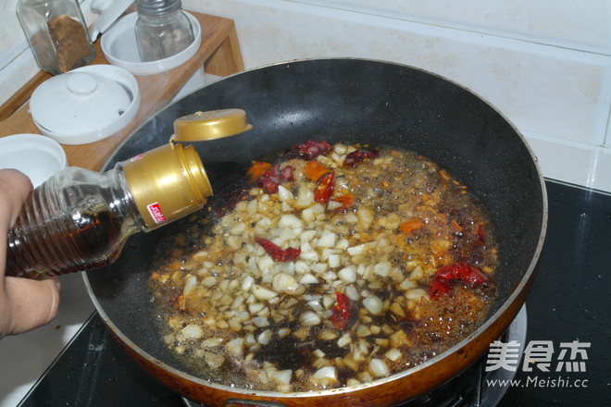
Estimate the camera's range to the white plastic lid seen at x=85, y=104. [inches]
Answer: The depth is 28.5 in.
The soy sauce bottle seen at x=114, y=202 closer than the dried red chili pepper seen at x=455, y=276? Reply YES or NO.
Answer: YES
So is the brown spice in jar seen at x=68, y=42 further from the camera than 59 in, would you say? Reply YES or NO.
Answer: NO
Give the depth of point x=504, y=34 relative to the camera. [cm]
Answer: About 72.5 cm from the camera.
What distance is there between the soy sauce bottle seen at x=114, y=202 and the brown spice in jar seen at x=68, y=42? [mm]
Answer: roughly 259 mm
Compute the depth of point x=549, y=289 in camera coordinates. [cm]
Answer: Estimated at 70.4 cm.
